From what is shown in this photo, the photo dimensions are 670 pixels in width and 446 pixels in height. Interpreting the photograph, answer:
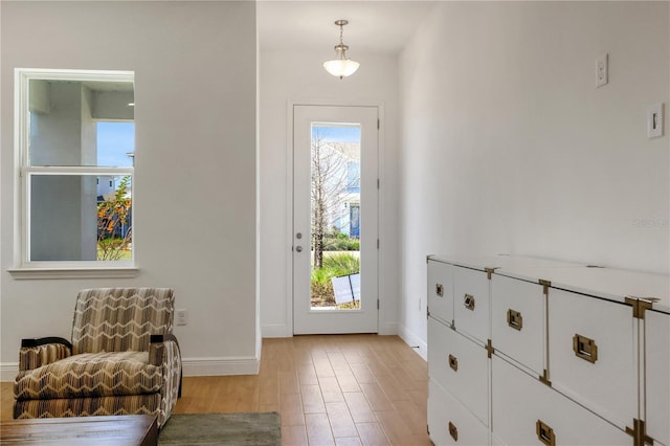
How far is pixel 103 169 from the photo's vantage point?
373 cm

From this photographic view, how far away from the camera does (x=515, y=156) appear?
2.62 meters

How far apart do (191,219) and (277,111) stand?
173 centimetres

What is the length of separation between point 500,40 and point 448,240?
56.1 inches

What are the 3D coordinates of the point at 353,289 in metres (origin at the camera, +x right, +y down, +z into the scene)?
(0.19, 0.69, 5.09)

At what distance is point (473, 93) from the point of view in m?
3.16

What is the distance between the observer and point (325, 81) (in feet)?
16.4

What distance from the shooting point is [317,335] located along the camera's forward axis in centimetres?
501

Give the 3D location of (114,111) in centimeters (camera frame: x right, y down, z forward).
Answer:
(-172, -87, 381)

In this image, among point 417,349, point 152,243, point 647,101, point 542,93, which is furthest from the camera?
point 417,349

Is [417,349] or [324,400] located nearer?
[324,400]

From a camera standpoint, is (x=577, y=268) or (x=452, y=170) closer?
(x=577, y=268)

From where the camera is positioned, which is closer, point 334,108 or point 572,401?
point 572,401

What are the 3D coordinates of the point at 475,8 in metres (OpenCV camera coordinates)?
(0.91, -1.39, 3.15)

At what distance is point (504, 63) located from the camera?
276 centimetres

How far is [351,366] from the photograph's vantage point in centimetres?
389

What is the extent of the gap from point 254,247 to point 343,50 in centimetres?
194

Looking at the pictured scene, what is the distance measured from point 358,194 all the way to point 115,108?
2411 millimetres

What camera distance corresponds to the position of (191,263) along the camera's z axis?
371 centimetres

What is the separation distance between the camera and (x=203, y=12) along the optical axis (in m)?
3.73

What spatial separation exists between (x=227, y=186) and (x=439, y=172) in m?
1.64

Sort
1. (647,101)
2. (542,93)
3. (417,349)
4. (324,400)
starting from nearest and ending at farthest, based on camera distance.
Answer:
(647,101) → (542,93) → (324,400) → (417,349)

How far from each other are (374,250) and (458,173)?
6.04 ft
